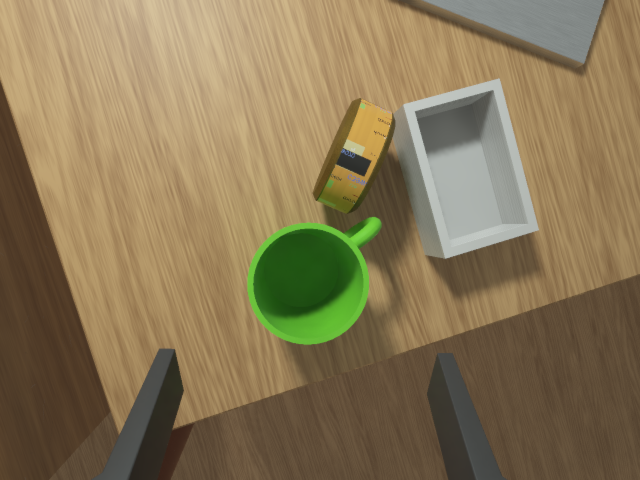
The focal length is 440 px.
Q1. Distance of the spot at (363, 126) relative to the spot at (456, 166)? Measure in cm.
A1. 12.5

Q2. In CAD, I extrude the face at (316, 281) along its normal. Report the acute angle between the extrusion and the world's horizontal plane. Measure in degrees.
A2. 90

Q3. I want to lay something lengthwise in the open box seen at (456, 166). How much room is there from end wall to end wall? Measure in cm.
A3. 11.0

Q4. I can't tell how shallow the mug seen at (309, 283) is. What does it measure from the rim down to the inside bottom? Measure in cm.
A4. 9.2

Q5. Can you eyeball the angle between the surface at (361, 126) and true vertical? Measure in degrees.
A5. 72

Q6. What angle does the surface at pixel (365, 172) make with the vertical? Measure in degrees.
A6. 70

